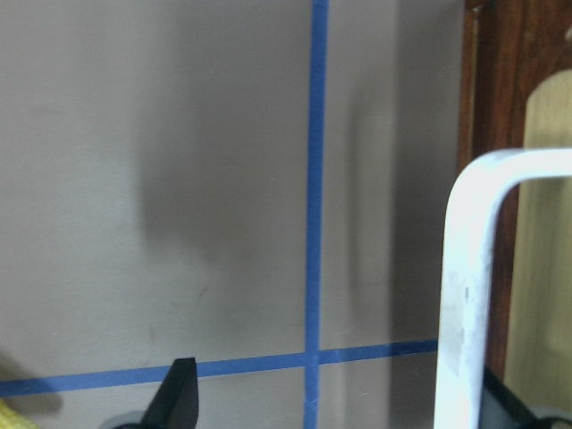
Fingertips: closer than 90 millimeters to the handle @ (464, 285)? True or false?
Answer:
true
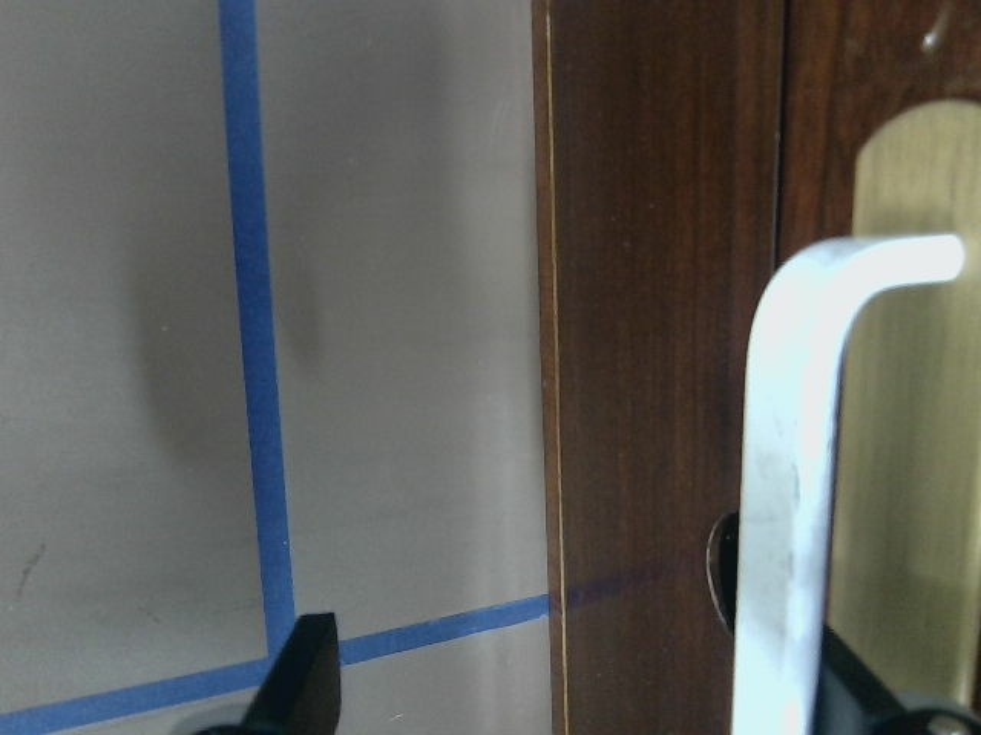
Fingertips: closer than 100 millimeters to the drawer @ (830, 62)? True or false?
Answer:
false
